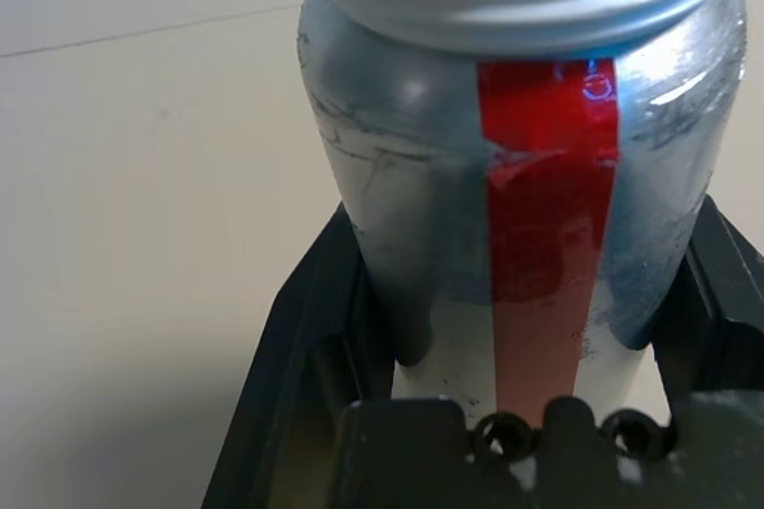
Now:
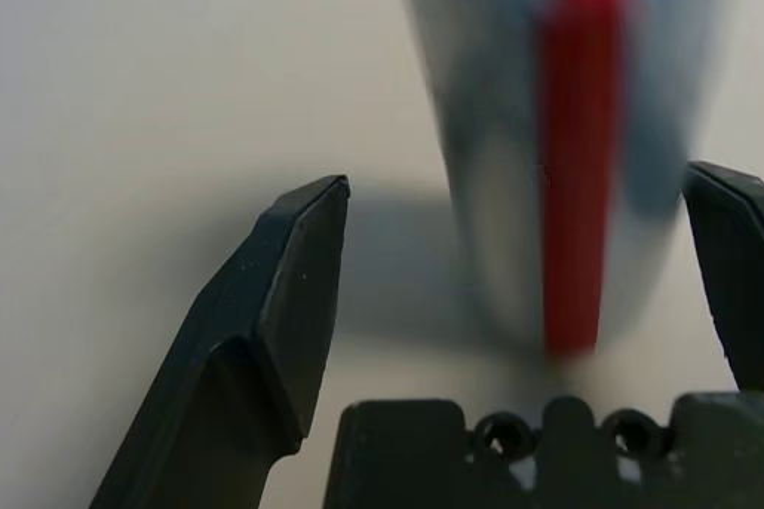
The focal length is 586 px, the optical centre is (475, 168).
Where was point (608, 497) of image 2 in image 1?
on the gripper
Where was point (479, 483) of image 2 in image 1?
on the gripper
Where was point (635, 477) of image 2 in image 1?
on the gripper
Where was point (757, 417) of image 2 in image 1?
on the gripper
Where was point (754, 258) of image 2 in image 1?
on the gripper
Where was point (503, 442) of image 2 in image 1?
on the gripper
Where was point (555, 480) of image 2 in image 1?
on the gripper
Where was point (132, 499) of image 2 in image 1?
on the gripper
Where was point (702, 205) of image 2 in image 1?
on the gripper
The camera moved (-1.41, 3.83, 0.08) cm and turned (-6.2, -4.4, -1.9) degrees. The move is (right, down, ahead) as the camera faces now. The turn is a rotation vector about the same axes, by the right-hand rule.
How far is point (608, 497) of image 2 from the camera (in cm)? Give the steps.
In image 1: it moves with the camera, so can't triangulate
Estimated depth ≈ 5.4 cm
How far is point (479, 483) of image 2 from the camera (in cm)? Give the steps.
In image 1: it moves with the camera, so can't triangulate
Estimated depth ≈ 5.5 cm
